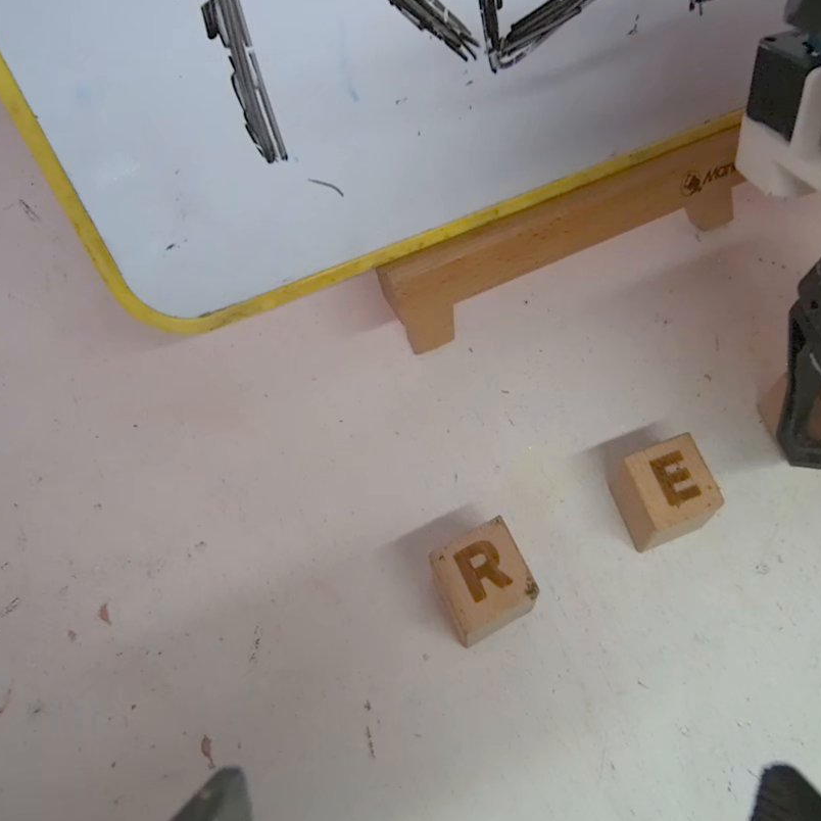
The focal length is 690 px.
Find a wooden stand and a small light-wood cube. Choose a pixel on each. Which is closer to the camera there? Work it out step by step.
Wooden stand: at (686, 182), depth ≈ 28.6 cm
Small light-wood cube: at (489, 590), depth ≈ 23.6 cm
Compare the depths: 23.6 < 28.6
Answer: small light-wood cube
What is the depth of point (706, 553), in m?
0.276
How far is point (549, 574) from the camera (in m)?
0.270
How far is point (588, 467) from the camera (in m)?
0.289
